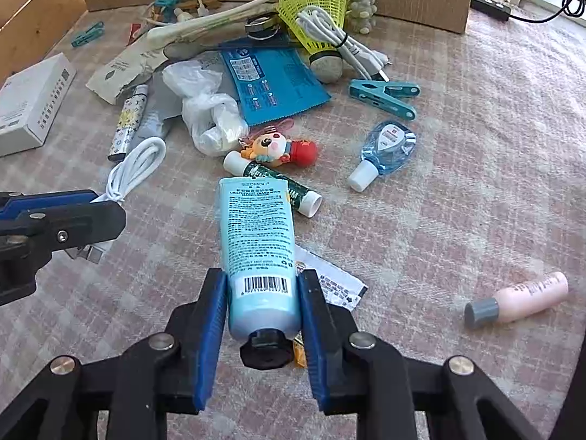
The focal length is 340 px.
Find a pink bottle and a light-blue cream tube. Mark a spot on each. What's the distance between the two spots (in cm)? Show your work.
Pink bottle: at (518, 299), depth ≈ 13.7 cm
Light-blue cream tube: at (258, 237), depth ≈ 12.6 cm
Offset across the image ≈ 15.0 cm
Depth offset = 13.7 - 12.6 = 1.1 cm
Distance = √(offset across the image² + depth offset²) = √(15.0² + 1.1²) = 15.0 cm
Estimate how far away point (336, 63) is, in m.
0.240
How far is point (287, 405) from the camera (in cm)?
15.7
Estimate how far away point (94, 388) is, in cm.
6.3
